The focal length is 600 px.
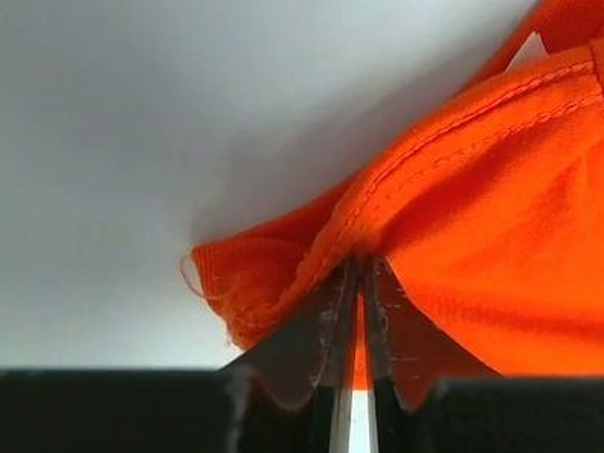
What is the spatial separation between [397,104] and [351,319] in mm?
57

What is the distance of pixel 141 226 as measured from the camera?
0.144 metres

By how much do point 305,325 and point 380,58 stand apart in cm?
7.1

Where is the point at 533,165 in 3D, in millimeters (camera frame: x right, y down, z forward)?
(58, -16, 146)

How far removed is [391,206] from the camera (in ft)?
0.479

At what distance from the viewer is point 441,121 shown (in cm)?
13.7

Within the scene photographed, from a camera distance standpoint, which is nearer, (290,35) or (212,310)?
(290,35)

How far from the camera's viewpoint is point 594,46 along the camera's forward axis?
0.136m

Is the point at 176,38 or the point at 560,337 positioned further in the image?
the point at 560,337

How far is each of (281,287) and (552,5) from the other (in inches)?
3.80

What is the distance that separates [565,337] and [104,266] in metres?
0.136

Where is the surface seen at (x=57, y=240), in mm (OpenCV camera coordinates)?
(-55, 3, 140)

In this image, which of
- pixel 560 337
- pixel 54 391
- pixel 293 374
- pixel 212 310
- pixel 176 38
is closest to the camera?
pixel 54 391

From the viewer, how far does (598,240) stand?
163mm

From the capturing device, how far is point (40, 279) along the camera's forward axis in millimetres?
143

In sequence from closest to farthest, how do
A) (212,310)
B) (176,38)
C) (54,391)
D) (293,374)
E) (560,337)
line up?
(54,391) < (293,374) < (176,38) < (212,310) < (560,337)

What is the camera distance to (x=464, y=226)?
0.150 metres

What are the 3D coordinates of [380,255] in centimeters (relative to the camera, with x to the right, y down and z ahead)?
(2.0, 0.7, 14.9)

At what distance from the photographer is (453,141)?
14.0cm

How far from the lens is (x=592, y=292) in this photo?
17.3 cm

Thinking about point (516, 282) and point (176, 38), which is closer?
point (176, 38)

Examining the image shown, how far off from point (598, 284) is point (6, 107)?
6.34 inches
